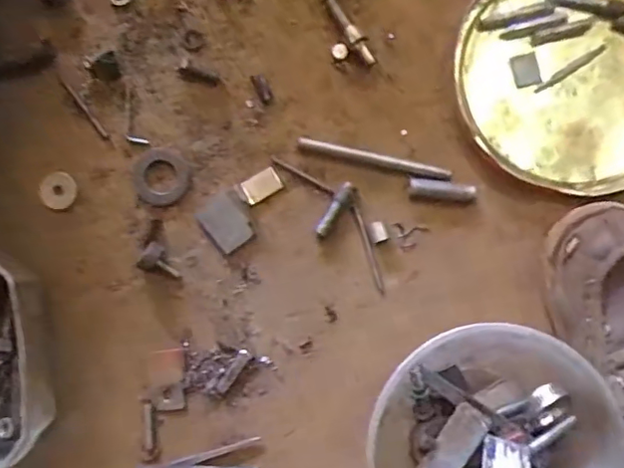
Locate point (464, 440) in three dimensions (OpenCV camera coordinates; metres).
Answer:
(0.109, 0.148, 0.398)

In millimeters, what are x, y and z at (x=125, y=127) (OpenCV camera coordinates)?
(-150, -85, 445)

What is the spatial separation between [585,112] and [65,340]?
456 millimetres

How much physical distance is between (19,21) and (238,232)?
23.2 cm

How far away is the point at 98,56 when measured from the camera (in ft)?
1.432

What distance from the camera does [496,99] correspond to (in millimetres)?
435

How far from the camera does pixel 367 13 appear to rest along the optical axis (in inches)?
17.34

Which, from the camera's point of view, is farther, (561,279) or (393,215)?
(393,215)

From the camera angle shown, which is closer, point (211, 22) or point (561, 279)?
point (561, 279)

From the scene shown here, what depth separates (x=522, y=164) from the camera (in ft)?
1.415

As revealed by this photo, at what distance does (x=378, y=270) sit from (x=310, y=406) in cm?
12.3

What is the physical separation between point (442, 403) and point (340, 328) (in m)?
0.095

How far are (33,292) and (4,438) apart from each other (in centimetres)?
12.2

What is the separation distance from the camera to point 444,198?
0.434 m

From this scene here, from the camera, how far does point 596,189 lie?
0.437 metres

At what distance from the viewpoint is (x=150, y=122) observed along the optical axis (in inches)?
17.53

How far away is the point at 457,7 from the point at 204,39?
0.655 ft

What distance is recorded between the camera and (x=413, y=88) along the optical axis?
439mm

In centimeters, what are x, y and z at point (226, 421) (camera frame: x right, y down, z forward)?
(-6.8, 14.9, 44.2)

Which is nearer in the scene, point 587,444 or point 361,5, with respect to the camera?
point 587,444

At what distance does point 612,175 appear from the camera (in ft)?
1.434
